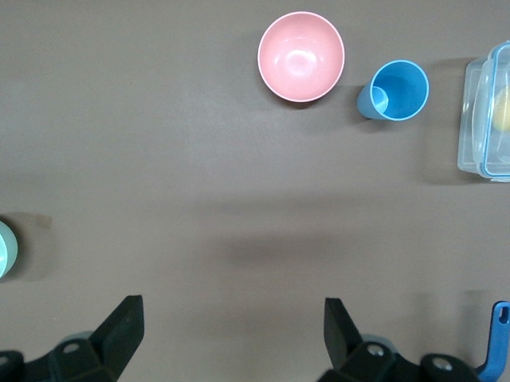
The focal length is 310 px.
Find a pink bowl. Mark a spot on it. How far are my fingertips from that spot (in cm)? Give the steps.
Where the fingertips would meet: at (236, 304), depth ≈ 16.4 cm
Pink bowl: at (301, 57), depth ≈ 51.3 cm
Ahead = object depth - fingertip depth = 51.3 - 16.4 = 34.9 cm
Right of the fingertips ≈ 8.5 cm
Down from the fingertips ≈ -28.5 cm
Straight-line distance = √(ahead² + right² + down²) = √(34.9² + 8.5² + (-28.5)²) = 45.9 cm
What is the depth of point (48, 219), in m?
0.566
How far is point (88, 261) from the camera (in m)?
0.576
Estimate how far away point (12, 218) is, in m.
0.567
